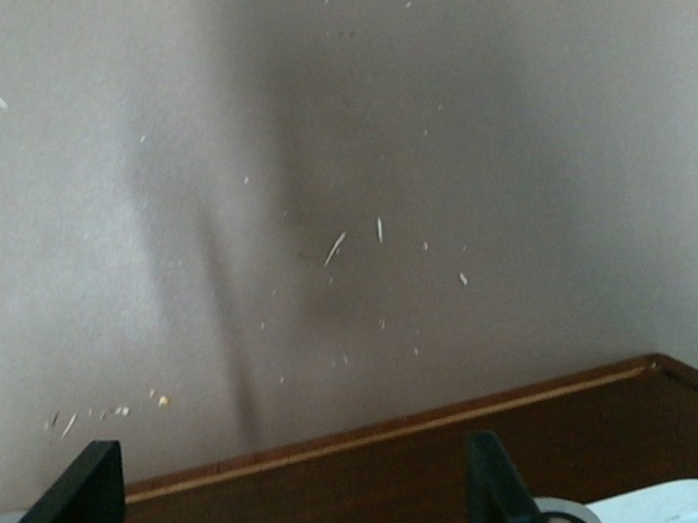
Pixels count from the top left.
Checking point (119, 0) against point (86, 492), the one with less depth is point (86, 492).
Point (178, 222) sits 0.251 m from the camera.
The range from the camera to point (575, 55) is 0.271 m.
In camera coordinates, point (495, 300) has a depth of 0.286 m.
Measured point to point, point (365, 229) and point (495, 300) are 0.074 m apart.
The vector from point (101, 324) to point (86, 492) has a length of 0.135 m.
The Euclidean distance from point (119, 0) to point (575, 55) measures 0.204 m.
